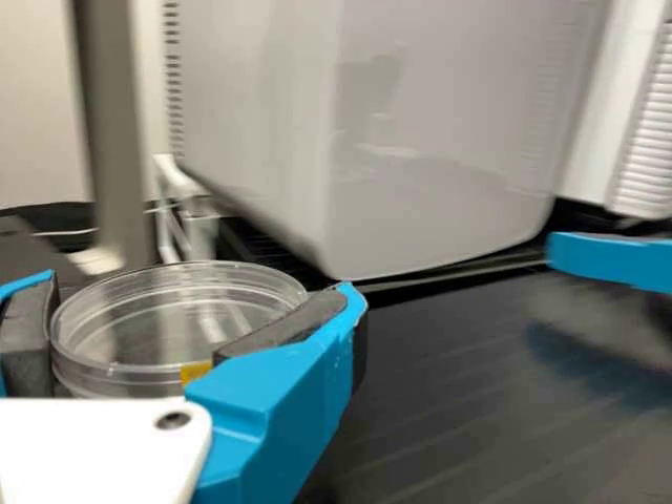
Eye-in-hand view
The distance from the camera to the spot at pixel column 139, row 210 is 30.9 centimeters.
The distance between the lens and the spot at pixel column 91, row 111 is 27.5 centimeters.
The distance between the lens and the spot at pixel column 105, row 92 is 27.2 centimeters.
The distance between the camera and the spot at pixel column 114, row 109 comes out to 27.8 centimeters.
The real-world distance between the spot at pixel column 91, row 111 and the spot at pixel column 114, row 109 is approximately 1.3 centimeters.
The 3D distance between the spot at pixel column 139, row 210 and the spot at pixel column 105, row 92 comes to 7.4 centimeters.
